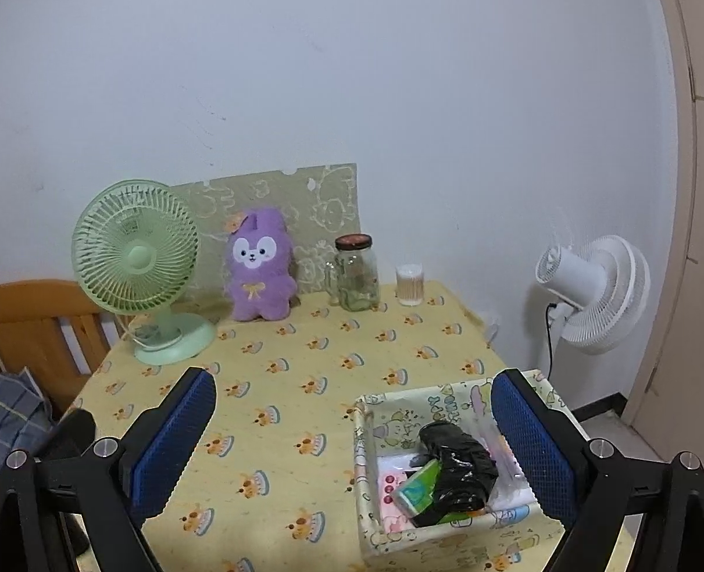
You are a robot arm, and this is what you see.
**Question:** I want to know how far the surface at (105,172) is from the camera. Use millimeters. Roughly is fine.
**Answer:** 643

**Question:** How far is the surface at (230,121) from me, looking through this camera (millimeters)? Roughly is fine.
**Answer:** 649

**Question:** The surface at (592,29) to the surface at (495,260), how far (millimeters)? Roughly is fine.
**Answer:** 721

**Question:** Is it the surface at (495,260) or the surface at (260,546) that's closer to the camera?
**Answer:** surface at (260,546)

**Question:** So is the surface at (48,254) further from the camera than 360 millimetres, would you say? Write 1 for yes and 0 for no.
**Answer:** 1

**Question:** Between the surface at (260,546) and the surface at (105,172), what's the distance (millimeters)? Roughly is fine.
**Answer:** 785

